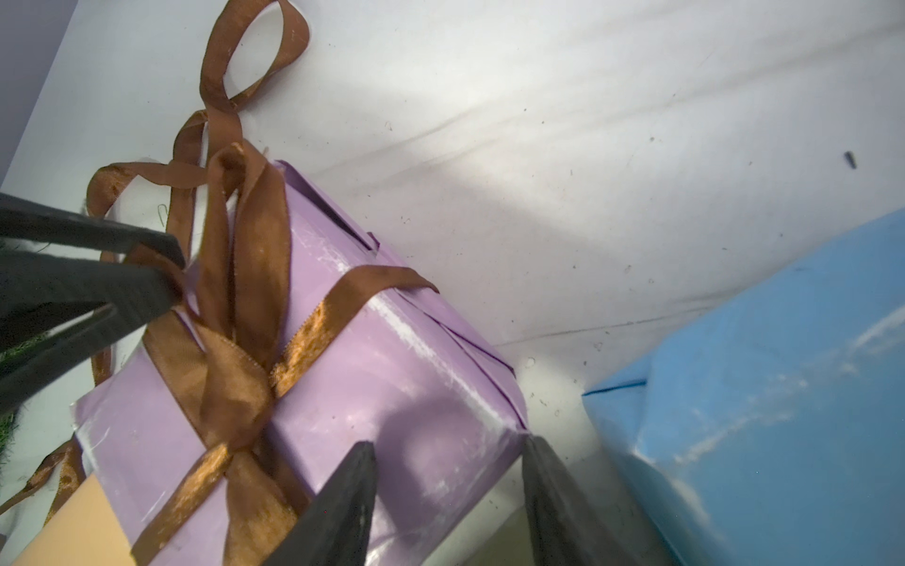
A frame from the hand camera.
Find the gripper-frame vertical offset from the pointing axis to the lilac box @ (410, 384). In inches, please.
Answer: 0.7 inches up.
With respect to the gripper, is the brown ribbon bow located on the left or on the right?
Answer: Left.
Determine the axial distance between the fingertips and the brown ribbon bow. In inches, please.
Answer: 0.6 inches.
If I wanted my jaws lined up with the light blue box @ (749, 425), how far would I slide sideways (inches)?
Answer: 2.7 inches to the right.
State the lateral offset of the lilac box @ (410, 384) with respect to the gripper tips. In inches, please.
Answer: 0.5 inches to the left.
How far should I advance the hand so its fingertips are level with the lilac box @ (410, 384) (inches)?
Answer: 0.4 inches.
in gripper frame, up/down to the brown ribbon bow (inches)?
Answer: 0.5 inches up.
